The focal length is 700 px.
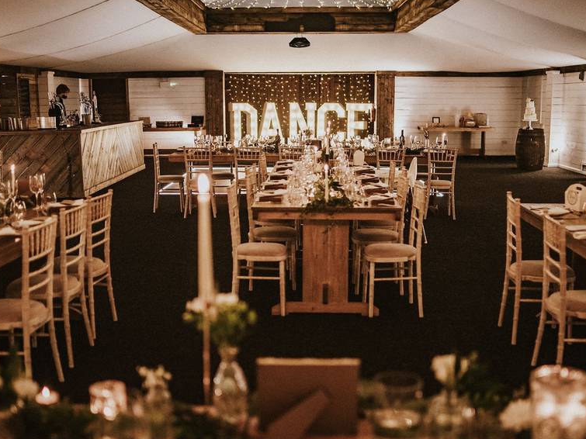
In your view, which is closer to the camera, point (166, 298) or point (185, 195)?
point (166, 298)

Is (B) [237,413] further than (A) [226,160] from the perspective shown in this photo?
No

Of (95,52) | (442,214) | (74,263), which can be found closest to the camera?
(74,263)

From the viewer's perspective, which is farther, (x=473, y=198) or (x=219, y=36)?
(x=219, y=36)

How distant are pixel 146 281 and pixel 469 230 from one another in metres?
4.07

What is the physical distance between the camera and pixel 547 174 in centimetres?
1399

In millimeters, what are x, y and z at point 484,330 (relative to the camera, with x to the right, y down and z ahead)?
(1332, 774, 4860)

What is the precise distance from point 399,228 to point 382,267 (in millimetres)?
366

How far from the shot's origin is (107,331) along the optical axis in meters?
4.86

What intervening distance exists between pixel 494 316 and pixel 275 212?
1789 mm

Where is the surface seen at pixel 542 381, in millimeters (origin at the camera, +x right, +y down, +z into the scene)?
(522, 339, 1459)

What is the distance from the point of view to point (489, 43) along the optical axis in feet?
43.4

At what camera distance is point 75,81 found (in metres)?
17.3

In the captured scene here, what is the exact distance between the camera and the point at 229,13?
1297 centimetres

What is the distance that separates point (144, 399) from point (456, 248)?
6198 millimetres

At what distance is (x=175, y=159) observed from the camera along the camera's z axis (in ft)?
32.5

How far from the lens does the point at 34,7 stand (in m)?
8.71

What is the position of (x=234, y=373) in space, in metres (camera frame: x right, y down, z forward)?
(-0.14, 0.38, 1.71)

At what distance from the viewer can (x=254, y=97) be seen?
57.4 feet

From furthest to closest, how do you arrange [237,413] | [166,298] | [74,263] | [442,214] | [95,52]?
[95,52] → [442,214] → [166,298] → [74,263] → [237,413]

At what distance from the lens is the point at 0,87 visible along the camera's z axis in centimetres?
1366

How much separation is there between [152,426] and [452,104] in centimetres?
1694

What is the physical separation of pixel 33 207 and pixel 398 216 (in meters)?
2.71
